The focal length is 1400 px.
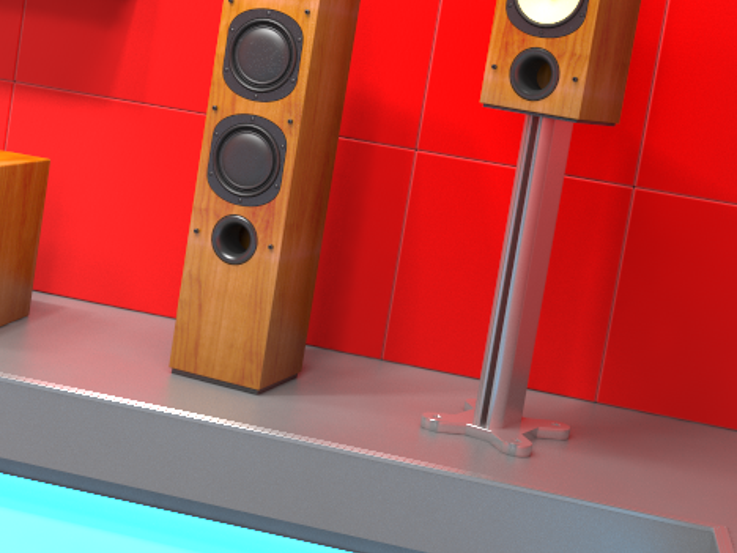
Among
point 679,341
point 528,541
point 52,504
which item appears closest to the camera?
point 528,541

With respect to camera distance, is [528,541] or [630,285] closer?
[528,541]

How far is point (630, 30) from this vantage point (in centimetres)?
272

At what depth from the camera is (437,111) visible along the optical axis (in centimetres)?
320

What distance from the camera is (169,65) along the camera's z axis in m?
3.29

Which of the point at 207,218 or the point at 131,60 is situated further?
the point at 131,60

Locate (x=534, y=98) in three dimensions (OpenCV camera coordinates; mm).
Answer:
(311, -334, 2614)

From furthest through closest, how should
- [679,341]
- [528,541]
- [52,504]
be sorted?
[679,341] > [52,504] > [528,541]

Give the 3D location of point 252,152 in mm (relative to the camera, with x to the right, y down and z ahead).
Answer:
(-228, -245, 2734)

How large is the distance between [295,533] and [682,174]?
3.85 feet

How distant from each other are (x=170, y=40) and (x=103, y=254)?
0.55 meters

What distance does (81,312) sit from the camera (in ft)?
10.7

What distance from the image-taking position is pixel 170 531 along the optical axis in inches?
106

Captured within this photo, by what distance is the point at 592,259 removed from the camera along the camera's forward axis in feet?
10.5

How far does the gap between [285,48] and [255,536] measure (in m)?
0.95

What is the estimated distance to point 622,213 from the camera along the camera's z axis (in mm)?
3167

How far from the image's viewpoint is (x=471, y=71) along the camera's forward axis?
318 centimetres

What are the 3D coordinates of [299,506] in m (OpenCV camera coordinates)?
(-0.12, 0.41, 2.55)

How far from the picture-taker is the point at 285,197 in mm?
2727

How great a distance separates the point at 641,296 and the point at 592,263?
0.43 ft

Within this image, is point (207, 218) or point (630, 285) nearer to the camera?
point (207, 218)

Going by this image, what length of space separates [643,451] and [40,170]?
1411 mm

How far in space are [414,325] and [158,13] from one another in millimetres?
956
